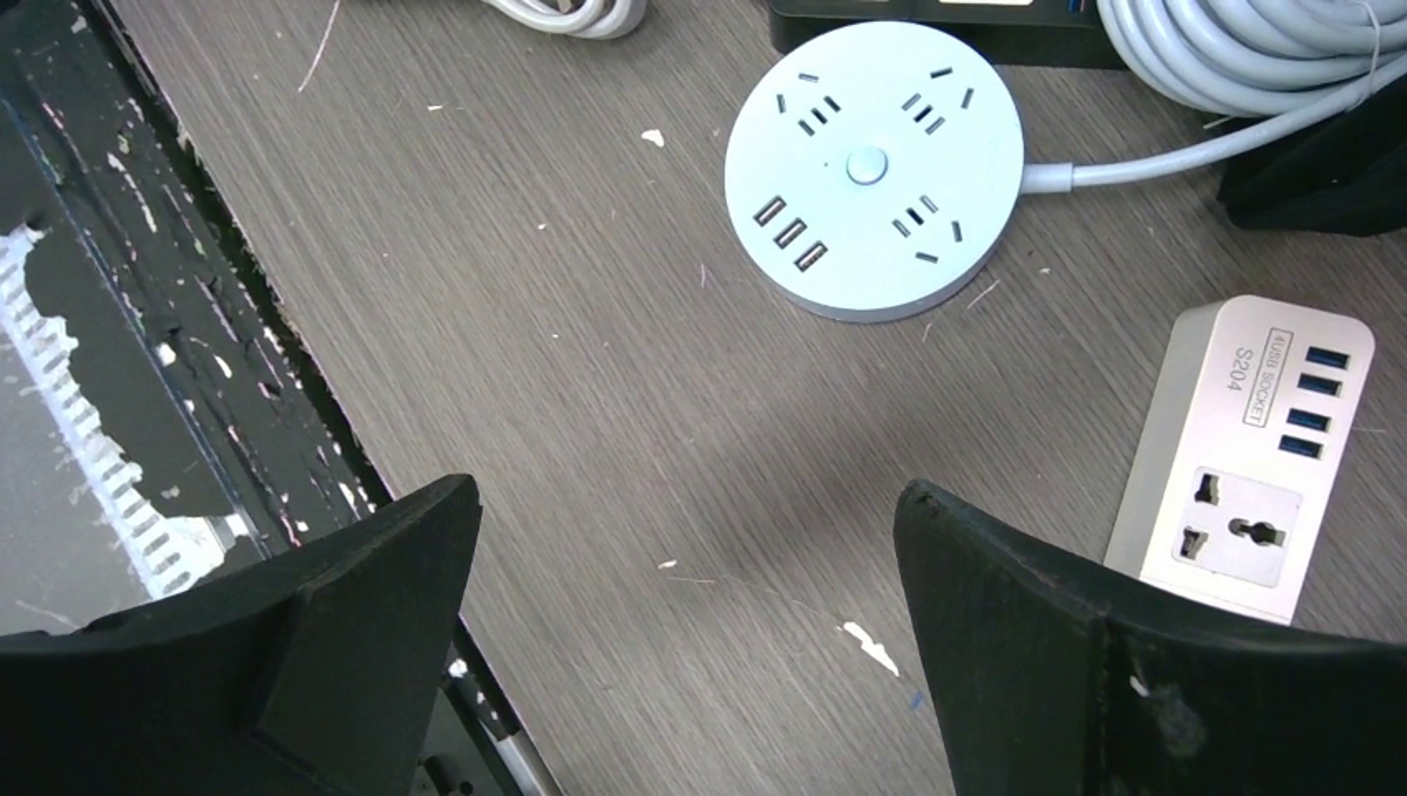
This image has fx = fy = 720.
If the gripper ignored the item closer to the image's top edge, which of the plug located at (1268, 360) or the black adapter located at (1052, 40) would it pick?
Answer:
the plug
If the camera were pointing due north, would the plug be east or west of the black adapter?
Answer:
east
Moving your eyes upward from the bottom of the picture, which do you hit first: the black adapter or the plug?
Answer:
the plug
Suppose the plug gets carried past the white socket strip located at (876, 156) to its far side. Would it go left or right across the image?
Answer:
left
